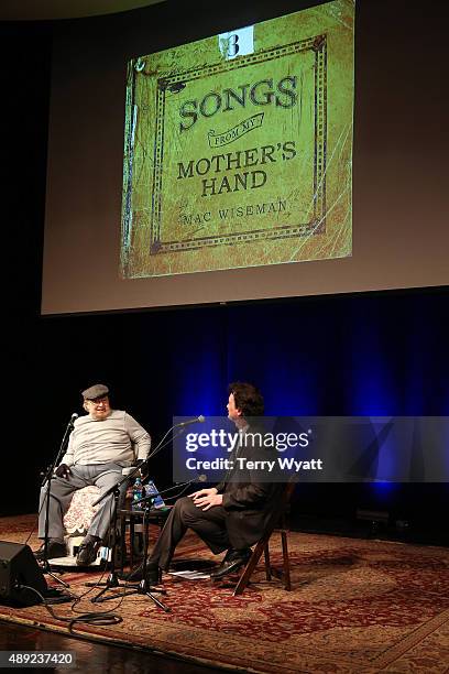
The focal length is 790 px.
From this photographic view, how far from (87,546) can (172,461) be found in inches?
116

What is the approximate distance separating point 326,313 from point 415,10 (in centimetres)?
268

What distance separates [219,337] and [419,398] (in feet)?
6.63

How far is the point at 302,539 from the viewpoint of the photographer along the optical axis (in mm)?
6004

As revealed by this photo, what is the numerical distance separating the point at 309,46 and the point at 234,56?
592mm

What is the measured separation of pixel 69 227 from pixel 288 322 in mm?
2108

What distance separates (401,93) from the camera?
191 inches

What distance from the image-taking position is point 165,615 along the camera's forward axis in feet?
12.2

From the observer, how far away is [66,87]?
6.43 meters

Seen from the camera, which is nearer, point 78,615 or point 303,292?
point 78,615

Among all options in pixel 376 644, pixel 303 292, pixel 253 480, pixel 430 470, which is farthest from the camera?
pixel 430 470

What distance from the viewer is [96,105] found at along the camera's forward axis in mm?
6230

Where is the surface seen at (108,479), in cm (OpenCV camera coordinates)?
(-75, 92, 511)

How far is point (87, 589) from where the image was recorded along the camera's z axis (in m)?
4.22

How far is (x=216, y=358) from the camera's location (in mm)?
7414

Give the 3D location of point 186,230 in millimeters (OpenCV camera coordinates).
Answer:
(-274, -766, 5684)

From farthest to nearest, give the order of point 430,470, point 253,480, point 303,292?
point 430,470, point 303,292, point 253,480

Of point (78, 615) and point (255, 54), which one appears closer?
point (78, 615)

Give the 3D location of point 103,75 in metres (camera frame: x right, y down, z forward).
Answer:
(-0.95, -2.07, 6.24)

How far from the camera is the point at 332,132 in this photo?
511cm

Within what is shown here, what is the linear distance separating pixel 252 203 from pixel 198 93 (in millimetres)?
1006

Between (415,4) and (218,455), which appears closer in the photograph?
(415,4)

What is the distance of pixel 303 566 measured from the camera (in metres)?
4.94
